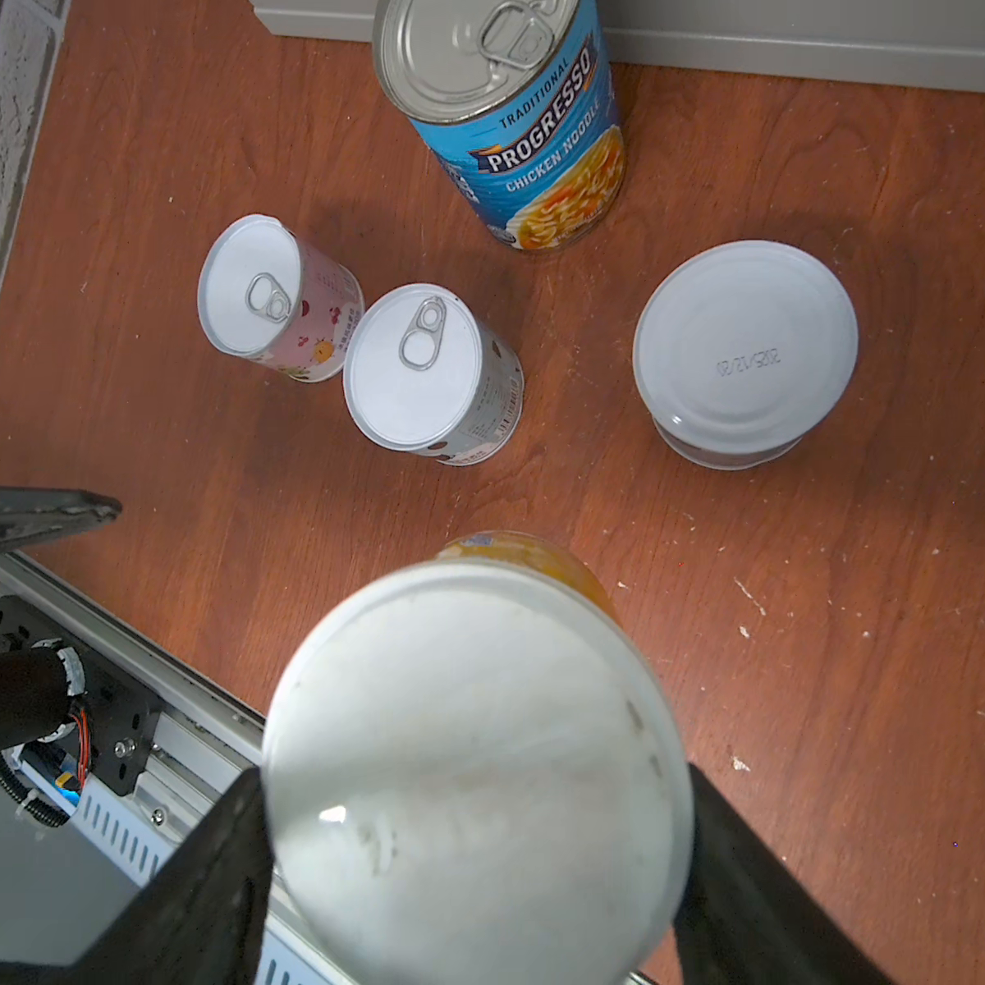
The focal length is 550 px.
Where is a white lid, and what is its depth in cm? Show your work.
Location: (747, 333)
Edges: (690, 258), (800, 436)
Span in pixels = sqrt((800 - 690)**2 + (436 - 258)**2) = 209 px
Actual span ~ 7.5 cm
Depth = focal length * actual span / span in pixels = 550 * 7.5 / 209 = 19.7 cm
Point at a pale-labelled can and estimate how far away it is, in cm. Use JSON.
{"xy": [435, 381], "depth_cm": 25.9}
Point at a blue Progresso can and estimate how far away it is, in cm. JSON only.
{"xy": [495, 73], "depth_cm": 20.5}
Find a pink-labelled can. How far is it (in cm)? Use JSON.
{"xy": [281, 305], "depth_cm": 30.1}
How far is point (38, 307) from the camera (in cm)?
49.3
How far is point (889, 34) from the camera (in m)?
0.23
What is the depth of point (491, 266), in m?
0.32
